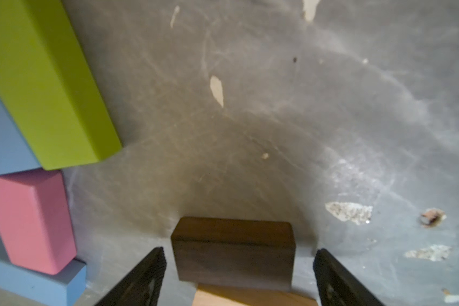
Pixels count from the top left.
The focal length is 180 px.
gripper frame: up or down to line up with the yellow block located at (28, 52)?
up
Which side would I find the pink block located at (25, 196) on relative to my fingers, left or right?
left
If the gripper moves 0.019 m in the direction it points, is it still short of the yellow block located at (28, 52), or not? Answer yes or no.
no
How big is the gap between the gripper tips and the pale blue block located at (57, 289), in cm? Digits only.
11.6
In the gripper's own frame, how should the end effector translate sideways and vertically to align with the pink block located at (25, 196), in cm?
left by 10.1 / up by 3.3
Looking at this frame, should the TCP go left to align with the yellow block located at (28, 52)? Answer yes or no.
yes
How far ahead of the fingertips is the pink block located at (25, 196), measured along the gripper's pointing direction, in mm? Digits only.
7
